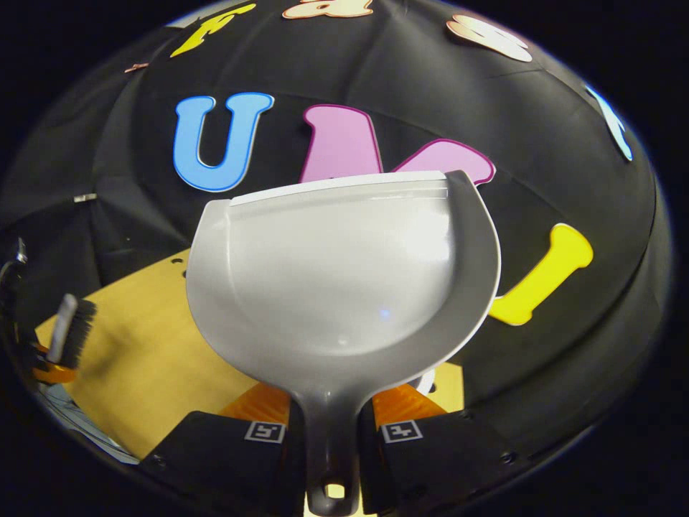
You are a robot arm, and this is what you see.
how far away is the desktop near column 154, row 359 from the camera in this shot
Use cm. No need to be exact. 29
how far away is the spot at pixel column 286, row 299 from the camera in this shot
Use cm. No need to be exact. 15
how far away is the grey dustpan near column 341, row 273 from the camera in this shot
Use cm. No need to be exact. 15
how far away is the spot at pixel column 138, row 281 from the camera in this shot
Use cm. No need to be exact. 48
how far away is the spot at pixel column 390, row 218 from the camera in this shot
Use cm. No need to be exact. 16
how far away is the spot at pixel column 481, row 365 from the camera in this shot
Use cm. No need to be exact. 54
